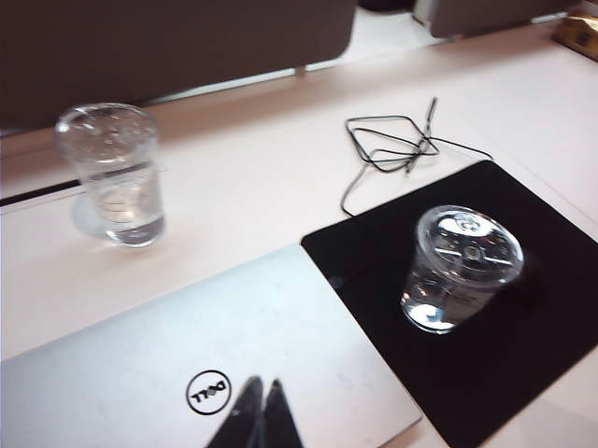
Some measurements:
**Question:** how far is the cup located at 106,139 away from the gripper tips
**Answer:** 383 mm.

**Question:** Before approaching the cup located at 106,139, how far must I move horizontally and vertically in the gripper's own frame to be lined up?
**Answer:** 186 mm to the left, then 47 mm down.

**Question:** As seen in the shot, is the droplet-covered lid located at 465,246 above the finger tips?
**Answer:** Yep.

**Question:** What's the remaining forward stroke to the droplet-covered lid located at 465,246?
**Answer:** 271 mm.

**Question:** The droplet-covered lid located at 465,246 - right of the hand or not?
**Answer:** Yep.

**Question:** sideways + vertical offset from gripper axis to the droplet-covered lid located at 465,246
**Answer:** 153 mm to the right, then 129 mm down.

